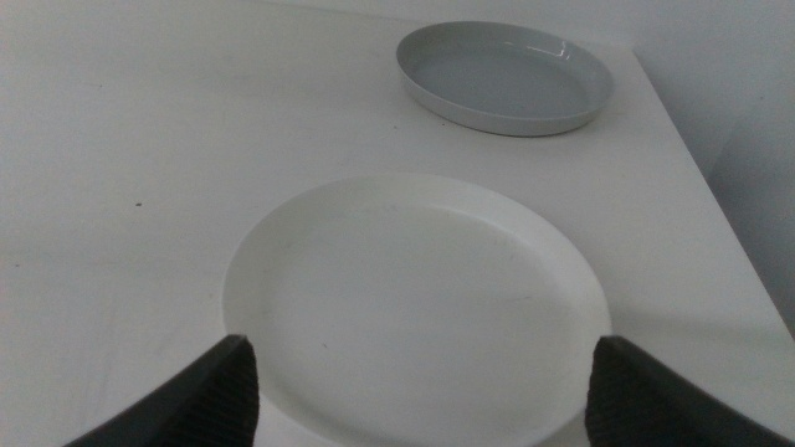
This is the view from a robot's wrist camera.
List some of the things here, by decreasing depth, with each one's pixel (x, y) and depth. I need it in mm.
white plate: [490, 77]; 507 mm
white plate: [398, 309]; 287 mm

